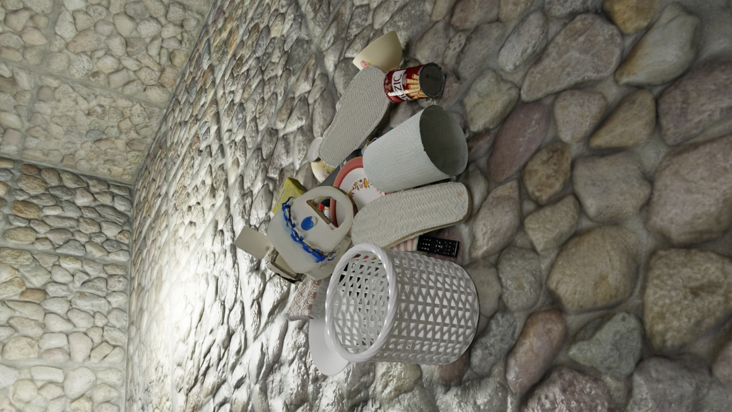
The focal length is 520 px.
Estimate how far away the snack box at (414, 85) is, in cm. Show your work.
Opposite edges: (383, 86), (445, 79)
True span ≈ 12.9 cm
Apparent span = √((445 − 383)² + (86 − 79)²) = 62 px
Distance from the camera = focal length × true span / apparent span = 520 × 12.9 / 62 = 108.2 cm
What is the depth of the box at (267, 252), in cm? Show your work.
Opposite edges: (239, 233), (303, 277)
True span ≈ 18.8 cm
Apparent span = √((303 − 239)² + (277 − 233)²) = 78 px
Distance from the camera = focal length × true span / apparent span = 520 × 18.8 / 78 = 125.3 cm
